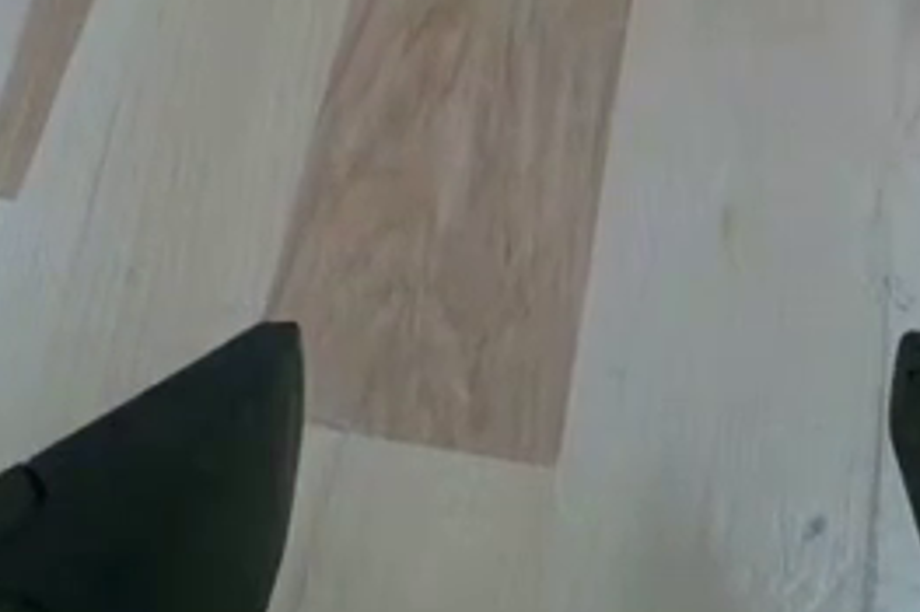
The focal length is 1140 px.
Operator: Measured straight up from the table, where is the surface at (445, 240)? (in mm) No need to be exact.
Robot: 0
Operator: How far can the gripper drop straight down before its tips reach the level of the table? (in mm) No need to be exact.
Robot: 53
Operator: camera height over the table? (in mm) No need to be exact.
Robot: 160
